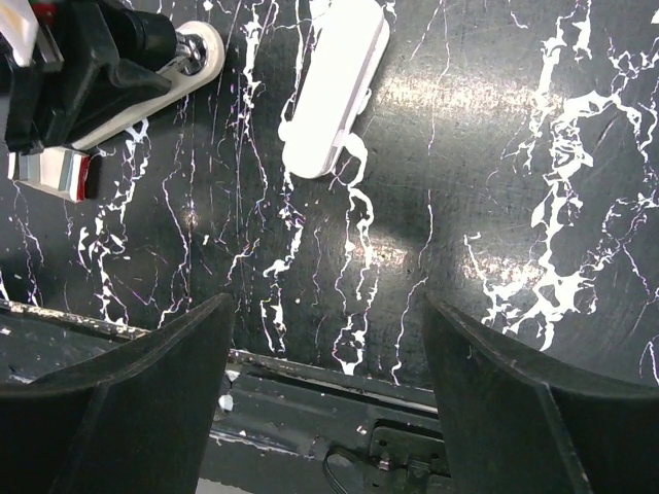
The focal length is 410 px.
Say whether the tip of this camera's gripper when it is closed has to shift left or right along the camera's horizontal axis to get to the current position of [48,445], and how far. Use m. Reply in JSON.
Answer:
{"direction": "left", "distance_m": 0.037}

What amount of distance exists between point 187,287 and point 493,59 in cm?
27.6

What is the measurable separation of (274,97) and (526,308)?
22.6 cm

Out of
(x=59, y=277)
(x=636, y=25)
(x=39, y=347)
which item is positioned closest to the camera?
(x=636, y=25)

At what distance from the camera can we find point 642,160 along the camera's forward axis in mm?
238

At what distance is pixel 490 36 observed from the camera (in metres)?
0.242

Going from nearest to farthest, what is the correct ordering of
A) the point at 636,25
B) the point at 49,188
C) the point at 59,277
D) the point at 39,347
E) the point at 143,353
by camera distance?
the point at 143,353, the point at 636,25, the point at 49,188, the point at 59,277, the point at 39,347

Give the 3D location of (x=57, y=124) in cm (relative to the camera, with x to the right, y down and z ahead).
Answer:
(-12.6, -5.9, 18.4)

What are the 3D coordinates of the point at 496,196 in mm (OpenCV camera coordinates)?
(108, -36, 261)

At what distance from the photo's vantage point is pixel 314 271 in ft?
0.991

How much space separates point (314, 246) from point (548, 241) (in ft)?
0.517

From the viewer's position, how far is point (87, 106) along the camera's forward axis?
20.1 centimetres

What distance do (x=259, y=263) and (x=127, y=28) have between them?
172 mm

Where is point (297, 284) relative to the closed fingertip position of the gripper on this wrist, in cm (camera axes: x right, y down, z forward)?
(-2.4, 0.6, 15.9)

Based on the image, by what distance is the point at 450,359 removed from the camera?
4.48 inches

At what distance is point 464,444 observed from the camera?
0.102 metres

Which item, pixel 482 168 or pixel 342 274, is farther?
pixel 342 274

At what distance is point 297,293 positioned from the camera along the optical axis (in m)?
0.310

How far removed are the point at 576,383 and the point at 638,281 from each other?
0.240 m

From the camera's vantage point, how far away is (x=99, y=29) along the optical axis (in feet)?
0.503

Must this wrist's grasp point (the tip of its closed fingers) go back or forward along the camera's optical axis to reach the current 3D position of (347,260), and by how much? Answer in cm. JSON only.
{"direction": "forward", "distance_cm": 14.6}

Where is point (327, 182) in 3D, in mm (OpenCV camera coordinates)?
(-1, -48, 285)

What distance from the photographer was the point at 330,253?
0.297 m

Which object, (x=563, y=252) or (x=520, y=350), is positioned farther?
(x=563, y=252)

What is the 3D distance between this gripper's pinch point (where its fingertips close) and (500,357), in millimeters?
73
